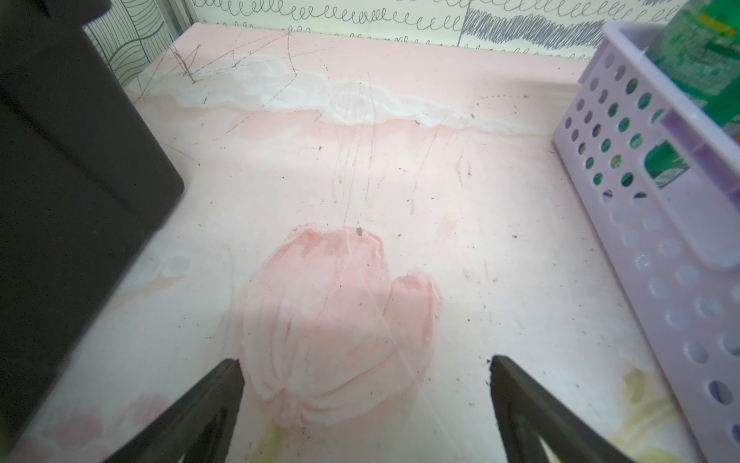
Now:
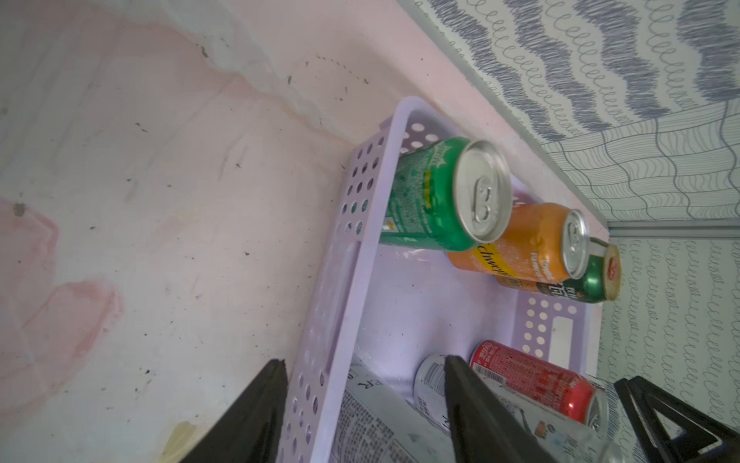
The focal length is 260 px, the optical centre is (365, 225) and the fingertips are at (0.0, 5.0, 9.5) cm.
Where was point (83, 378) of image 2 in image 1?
[437, 365]
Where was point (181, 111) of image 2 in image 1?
[419, 154]
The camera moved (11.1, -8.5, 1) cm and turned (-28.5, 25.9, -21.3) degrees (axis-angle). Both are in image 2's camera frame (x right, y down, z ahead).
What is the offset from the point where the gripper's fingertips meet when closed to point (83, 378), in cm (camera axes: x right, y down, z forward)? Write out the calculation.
Same point in image 1: (437, 365)
Lens distortion: small
Corrected for the turn = (437, 365) rotated by (28.5, -25.9, 21.3) degrees = (289, 219)
Parallax in x = 289 − 83 = 206 px
Pixels from centre = 289 − 365 = -76 px
Depth = (focal length × move right − pixels from centre × move ahead) ÷ parallax = (260 × 11.1 − (-76) × 1) ÷ 206 = (2886 − (-76)) ÷ 206 = 2962 ÷ 206 = 14.4 cm
Right of the camera ≈ -15.7 cm
Down from the camera ≈ 8.0 cm
From the fingertips = (right, down, depth) − fingertips = (-15.7, 8.0, 14.4) − (0.0, 5.0, 9.5) = (-15.7, 3.0, 4.9) cm
Between the fingers? no
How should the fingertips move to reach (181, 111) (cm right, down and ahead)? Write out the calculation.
Same point in image 1: (419, 154)
Lens distortion: small
Corrected for the turn = (419, 154) rotated by (28.5, -25.9, 21.3) degrees = (356, -8)
Parallax in x = 356 − 181 = 175 px
Pixels from centre = 356 − 365 = -9 px
Depth = (focal length × move right − pixels from centre × move ahead) ÷ parallax = (260 × 11.1 − (-9) × 1) ÷ 175 = (2886 − (-9)) ÷ 175 = 2895 ÷ 175 = 16.5 cm
Right of the camera ≈ -11.7 cm
Down from the camera ≈ -6.8 cm
From the fingertips = (right, down, depth) − fingertips = (-11.7, -6.8, 16.5) − (0.0, 5.0, 9.5) = (-11.7, -11.8, 7.0) cm
Between the fingers? no
